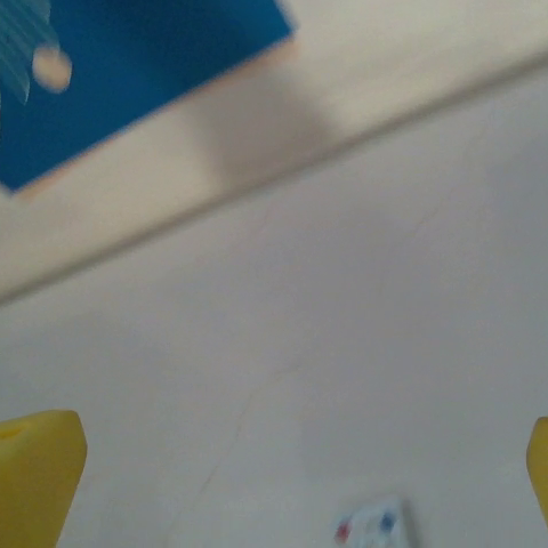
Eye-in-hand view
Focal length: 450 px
| the white remote control at pixel (375, 525) forward offset from the jaw tips along the tool axis | 10.7cm |
| up/down move to align with the white remote control at pixel (375, 525) (tool frame) | 19.0cm down |
| lateral gap from the jaws to the white remote control at pixel (375, 525) | 4.4cm to the right |
